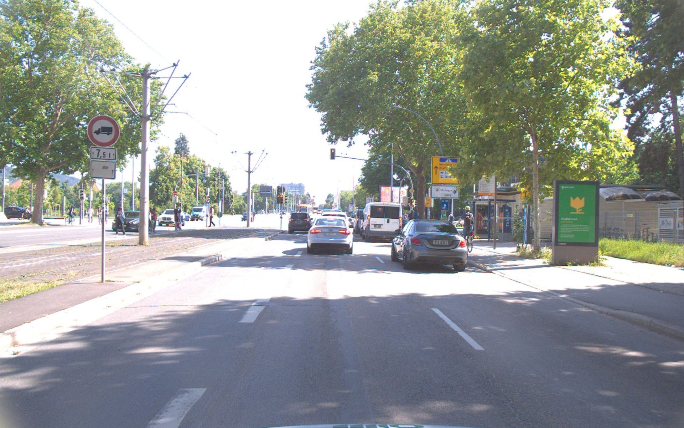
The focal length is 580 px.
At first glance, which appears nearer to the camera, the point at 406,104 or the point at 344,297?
the point at 344,297

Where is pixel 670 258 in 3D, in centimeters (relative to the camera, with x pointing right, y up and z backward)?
(1028, -144, -1828)

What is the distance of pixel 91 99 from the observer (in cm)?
5156

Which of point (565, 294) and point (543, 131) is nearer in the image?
point (565, 294)

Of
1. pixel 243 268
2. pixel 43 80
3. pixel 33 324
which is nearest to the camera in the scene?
pixel 33 324

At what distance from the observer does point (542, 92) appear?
19286 mm

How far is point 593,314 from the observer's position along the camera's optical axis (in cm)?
978

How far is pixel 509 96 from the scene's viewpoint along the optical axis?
1957 cm

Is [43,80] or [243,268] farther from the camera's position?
[43,80]

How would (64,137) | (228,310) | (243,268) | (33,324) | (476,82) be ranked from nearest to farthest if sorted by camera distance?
(33,324) < (228,310) < (243,268) < (476,82) < (64,137)

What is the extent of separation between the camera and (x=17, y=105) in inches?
1674

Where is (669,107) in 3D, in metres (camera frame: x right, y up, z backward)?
(19.99, 6.08, -35.77)

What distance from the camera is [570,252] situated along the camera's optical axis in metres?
17.8

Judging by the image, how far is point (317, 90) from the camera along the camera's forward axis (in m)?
42.1

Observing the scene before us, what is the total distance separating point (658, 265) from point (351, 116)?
79.8ft

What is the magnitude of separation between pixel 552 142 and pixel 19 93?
41.9 metres

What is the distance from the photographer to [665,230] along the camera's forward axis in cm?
2408

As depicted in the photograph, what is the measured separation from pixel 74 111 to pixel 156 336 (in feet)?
161

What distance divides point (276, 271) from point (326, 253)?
7.47 metres

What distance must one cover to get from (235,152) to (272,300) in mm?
49474

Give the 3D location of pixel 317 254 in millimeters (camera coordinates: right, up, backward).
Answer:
(-1147, -1584, -21789)

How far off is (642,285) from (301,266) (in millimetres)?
8849

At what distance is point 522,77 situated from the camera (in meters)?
19.0
